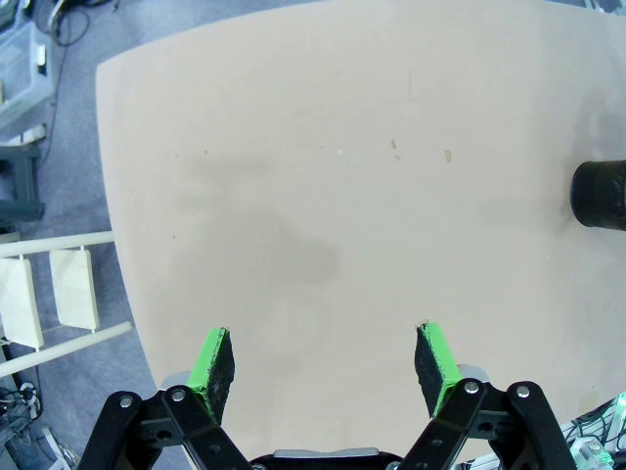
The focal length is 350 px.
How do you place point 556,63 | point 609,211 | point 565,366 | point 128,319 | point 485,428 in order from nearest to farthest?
point 485,428
point 609,211
point 556,63
point 565,366
point 128,319

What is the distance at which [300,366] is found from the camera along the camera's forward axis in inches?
14.70

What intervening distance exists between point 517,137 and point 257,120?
280 mm

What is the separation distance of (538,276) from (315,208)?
10.63 inches

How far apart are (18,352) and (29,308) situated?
0.873 metres

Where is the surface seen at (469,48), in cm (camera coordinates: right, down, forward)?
(17.0, -20.9, 32.2)

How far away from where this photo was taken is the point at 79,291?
109.1 cm

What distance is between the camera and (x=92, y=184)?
1186mm

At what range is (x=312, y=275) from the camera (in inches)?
14.13

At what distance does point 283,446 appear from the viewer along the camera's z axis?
1.282ft

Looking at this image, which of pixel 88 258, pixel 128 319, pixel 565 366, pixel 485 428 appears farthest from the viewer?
pixel 128 319

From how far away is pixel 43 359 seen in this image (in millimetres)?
872

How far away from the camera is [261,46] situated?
0.329 metres

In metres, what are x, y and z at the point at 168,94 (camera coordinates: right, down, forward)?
(-0.154, -0.156, 0.337)

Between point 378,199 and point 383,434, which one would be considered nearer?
point 378,199

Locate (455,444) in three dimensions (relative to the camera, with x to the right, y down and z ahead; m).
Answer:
(0.037, 0.053, 0.077)

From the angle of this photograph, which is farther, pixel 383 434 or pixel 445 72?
pixel 383 434

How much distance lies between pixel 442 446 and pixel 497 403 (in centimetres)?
3.0

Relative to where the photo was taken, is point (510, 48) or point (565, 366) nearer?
point (510, 48)

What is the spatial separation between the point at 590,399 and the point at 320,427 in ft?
1.351

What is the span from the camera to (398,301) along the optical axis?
36.1 centimetres

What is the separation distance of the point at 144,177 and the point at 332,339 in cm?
26.6

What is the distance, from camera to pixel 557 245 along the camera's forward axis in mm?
349
